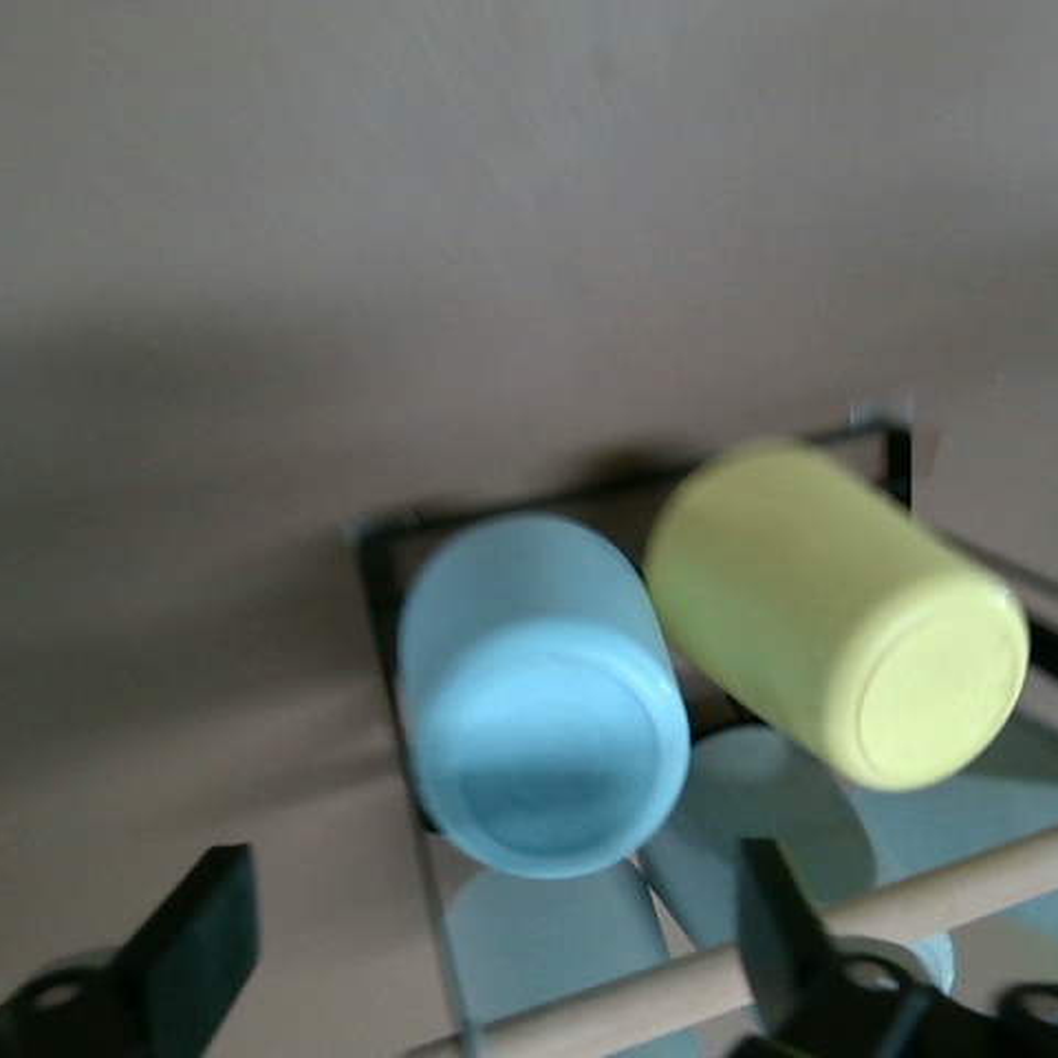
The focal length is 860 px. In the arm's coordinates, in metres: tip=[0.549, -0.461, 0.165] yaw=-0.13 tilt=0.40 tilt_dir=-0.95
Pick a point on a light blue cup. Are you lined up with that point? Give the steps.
Light blue cup: pixel (543, 710)
Spot straight below the gripper: (478, 796)
Error right in the image ≈ 0.015 m
Error up in the image ≈ 0.019 m
Image right, in the arm's axes = (cos(yaw), sin(yaw)) = (cos(-0.13), sin(-0.13)) = (0.992, -0.130)
Image up, in the arm's axes = (-sin(yaw), cos(yaw)) = (0.130, 0.992)
Move = error right × image right + error up × image up = 0.015 × (0.992, -0.130) + 0.019 × (0.130, 0.992) = (0.017, 0.017) m
New position = tip + move = (0.549, -0.461) + (0.017, 0.017) = (0.566, -0.444) m
Distance to move = √(0.017² + 0.017²) = 0.024 m
Lined up (within 0.02 m)? 0.024 ≥ 0.02, so no
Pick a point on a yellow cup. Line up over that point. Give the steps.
Yellow cup: pixel (845, 620)
Spot straight below the gripper: (478, 796)
Error right in the image ≈ 0.086 m
Error up in the image ≈ 0.028 m
Image right, in the arm's axes = (cos(yaw), sin(yaw)) = (cos(-0.13), sin(-0.13)) = (0.992, -0.130)
Image up, in the arm's axes = (-sin(yaw), cos(yaw)) = (0.130, 0.992)
Move = error right × image right + error up × image up = 0.086 × (0.992, -0.130) + 0.028 × (0.130, 0.992) = (0.089, 0.017) m
New position = tip + move = (0.549, -0.461) + (0.089, 0.017) = (0.638, -0.444) m
Distance to move = √(0.089² + 0.017²) = 0.091 m
Lined up before the move (within 0.02 m)? 0.091 ≥ 0.02, so no
